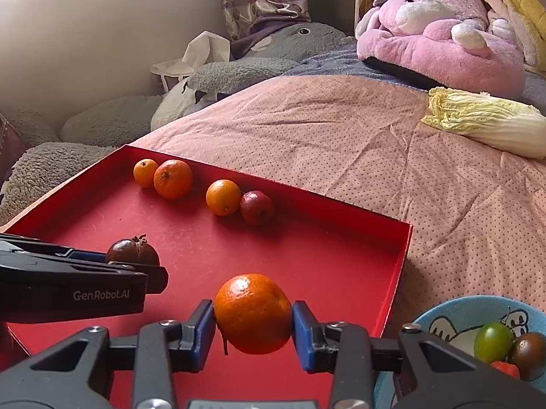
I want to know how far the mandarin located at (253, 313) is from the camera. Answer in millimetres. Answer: Roughly 122 mm.
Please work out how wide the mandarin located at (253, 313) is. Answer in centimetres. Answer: Roughly 3.0 cm.
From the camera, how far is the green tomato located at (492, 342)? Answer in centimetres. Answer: Roughly 17.8 cm.
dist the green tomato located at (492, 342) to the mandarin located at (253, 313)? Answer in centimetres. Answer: Roughly 18.1 cm.
